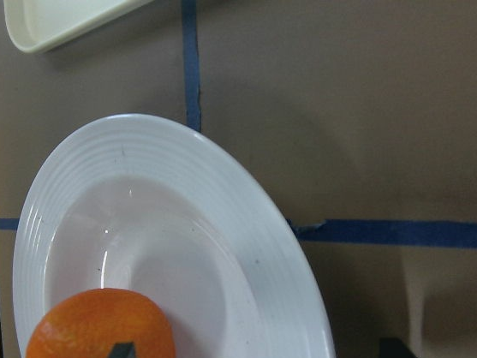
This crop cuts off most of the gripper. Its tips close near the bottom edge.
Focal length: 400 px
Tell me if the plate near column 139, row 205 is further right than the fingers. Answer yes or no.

no

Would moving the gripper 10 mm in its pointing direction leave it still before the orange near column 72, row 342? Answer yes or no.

yes

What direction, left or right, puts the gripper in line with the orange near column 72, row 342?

left

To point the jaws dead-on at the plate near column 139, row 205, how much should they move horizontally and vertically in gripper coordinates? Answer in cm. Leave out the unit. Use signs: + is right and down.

[-5.8, -5.1]

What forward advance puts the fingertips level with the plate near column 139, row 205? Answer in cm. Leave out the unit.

5.9

